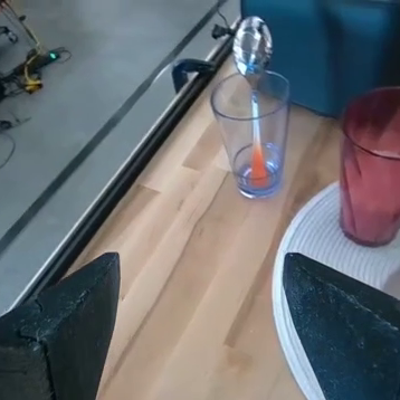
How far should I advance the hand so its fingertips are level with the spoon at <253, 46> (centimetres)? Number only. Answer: 34.7
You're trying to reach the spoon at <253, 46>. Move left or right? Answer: right
